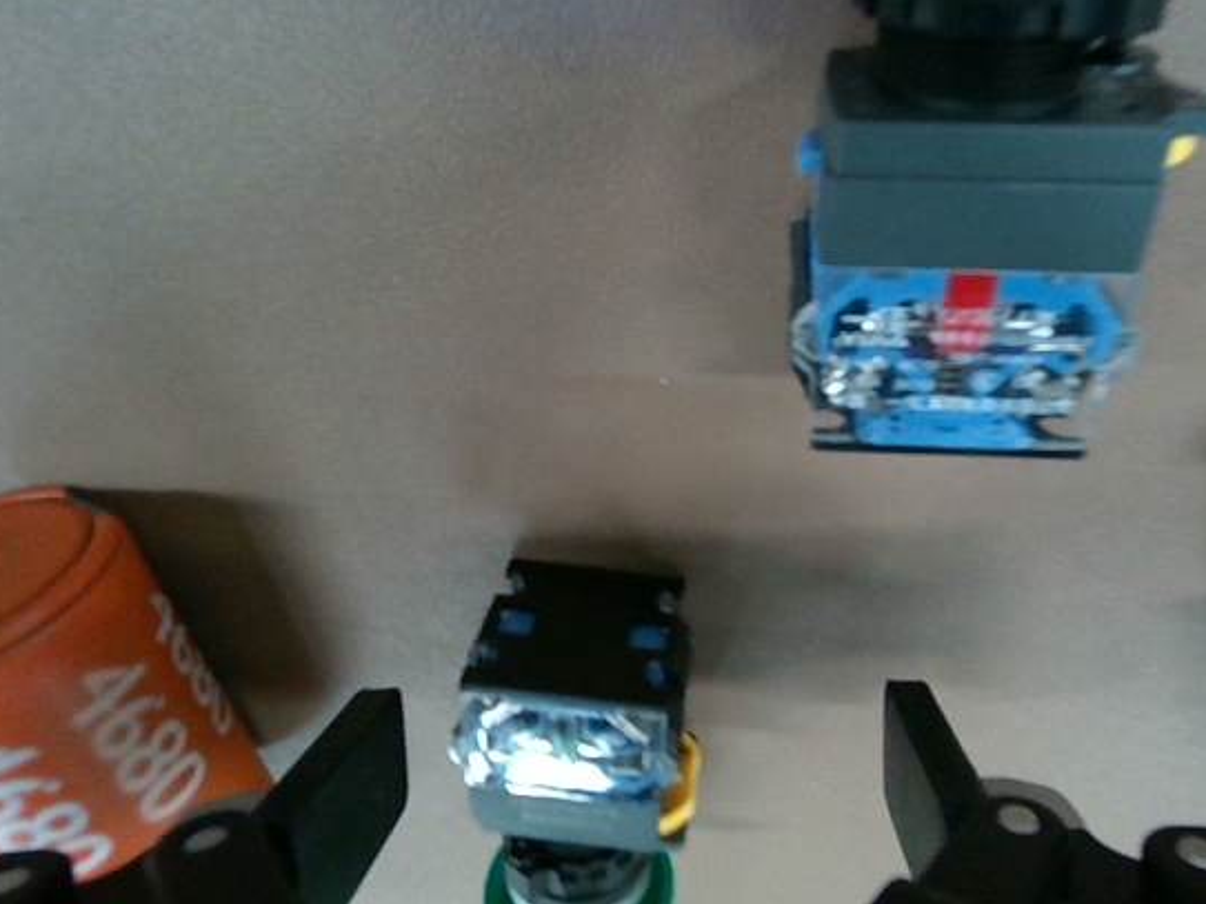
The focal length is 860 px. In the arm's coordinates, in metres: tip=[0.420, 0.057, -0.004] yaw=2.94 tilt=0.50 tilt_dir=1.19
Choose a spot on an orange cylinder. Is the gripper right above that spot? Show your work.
Orange cylinder: pixel (114, 734)
Spot straight below the gripper: (648, 708)
Offset right in the image ≈ -0.085 m
Offset up in the image ≈ 0.017 m, ignoring height (the point only appears below the landing spot because of the viewpoint)
Image right, in the arm's axes = (cos(yaw), sin(yaw)) = (cos(2.94), sin(2.94)) = (-0.980, 0.200)
Image up, in the arm's axes = (-sin(yaw), cos(yaw)) = (-0.200, -0.980)
Move = offset right × image right + offset up × image up = -0.085 × (-0.980, 0.200) + 0.017 × (-0.200, -0.980) = (0.080, -0.034) m
Goal = tip + move = (0.420, 0.057) + (0.080, -0.034) = (0.500, 0.023) m
Length of the move = √(0.080² + (-0.034)²) = 0.087 m
Lined up (within 0.02 m)? 0.087 ≥ 0.02, so no
